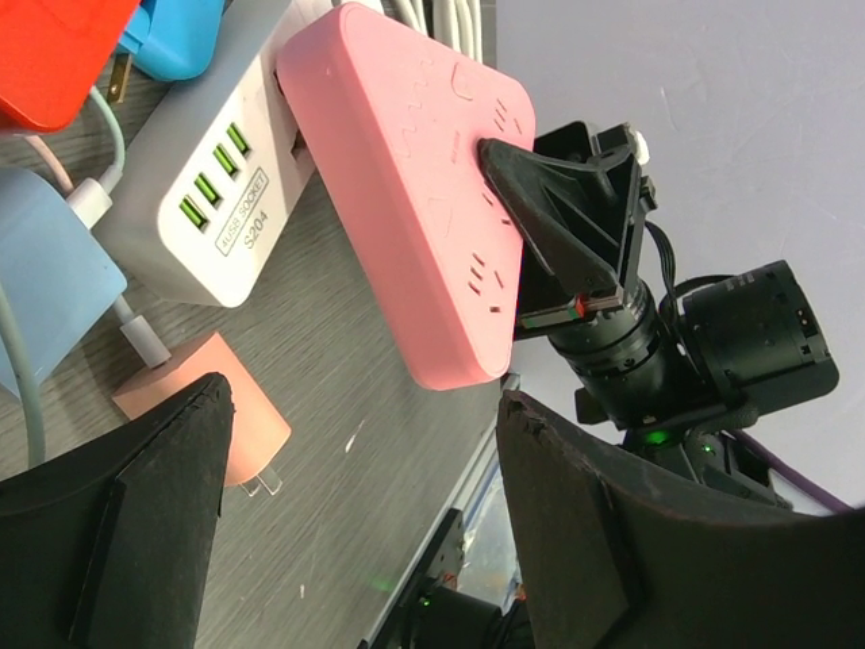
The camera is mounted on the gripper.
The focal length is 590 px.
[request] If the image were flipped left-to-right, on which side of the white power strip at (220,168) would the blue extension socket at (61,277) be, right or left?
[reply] right
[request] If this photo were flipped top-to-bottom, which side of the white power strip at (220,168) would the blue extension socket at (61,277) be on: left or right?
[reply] left
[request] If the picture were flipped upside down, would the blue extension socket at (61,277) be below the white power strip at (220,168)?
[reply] no
